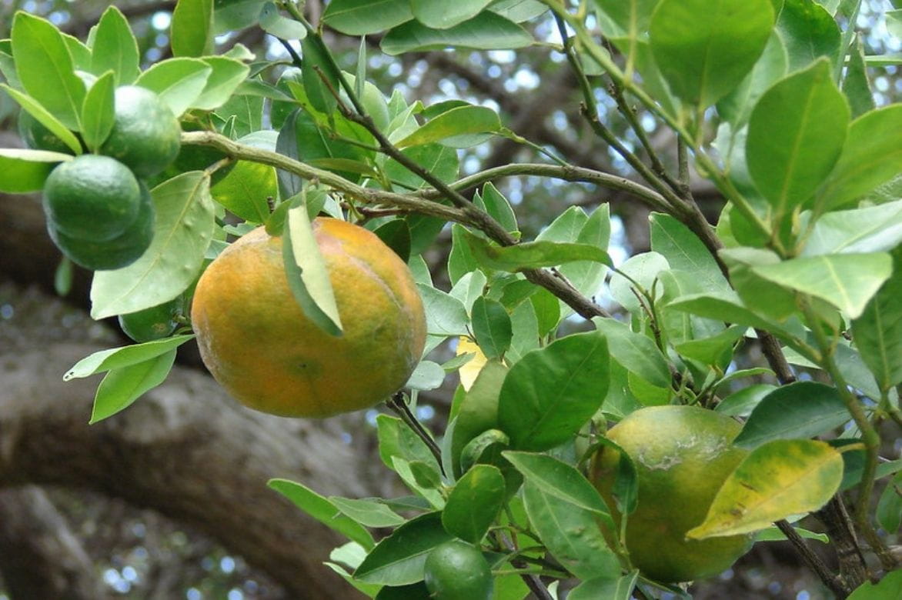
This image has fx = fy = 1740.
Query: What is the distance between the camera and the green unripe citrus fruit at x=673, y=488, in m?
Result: About 0.600 metres.
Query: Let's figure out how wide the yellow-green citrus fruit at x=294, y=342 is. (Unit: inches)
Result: I'd put it at 3.0 inches.
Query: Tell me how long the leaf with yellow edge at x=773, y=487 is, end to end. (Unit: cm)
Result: Around 5.2 centimetres, longest side.
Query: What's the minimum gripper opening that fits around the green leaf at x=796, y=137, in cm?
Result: Something like 2.7 centimetres.
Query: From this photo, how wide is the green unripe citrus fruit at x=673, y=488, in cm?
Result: 6.1 centimetres or so.
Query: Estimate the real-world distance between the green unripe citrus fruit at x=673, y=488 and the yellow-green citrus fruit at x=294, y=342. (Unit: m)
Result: Around 0.143 metres, point to point.
